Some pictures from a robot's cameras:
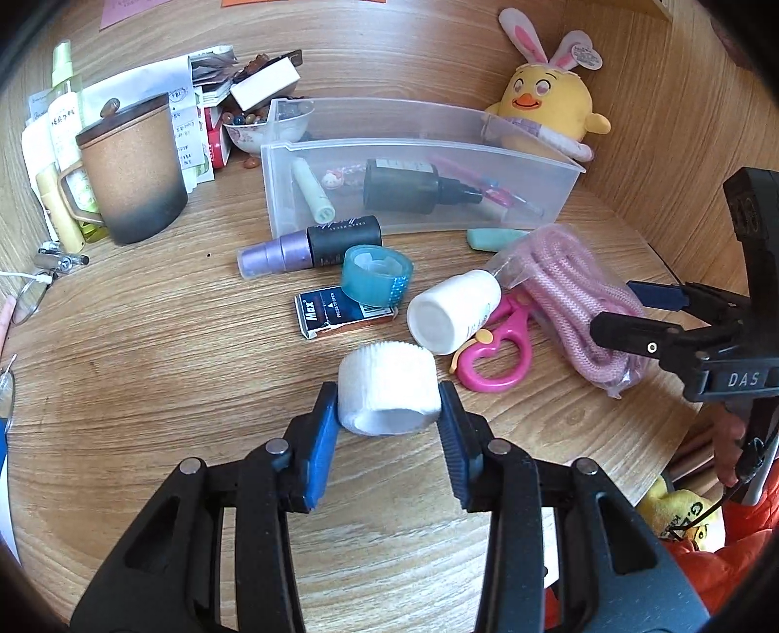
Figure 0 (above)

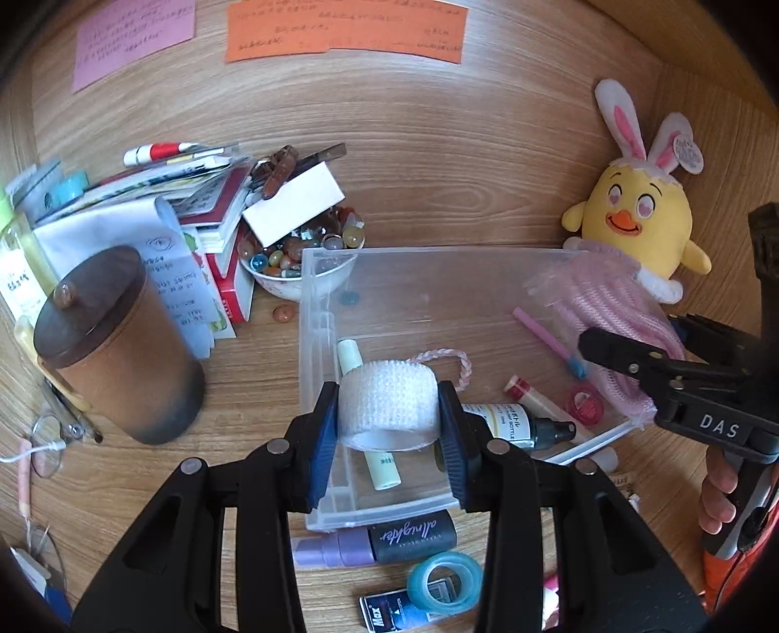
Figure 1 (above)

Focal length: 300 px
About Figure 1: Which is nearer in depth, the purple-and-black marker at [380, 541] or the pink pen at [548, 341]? The purple-and-black marker.
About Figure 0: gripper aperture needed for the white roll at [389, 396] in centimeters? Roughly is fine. It's about 4 cm across.
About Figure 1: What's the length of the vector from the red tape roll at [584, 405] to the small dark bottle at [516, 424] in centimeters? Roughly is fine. Just about 9 cm.
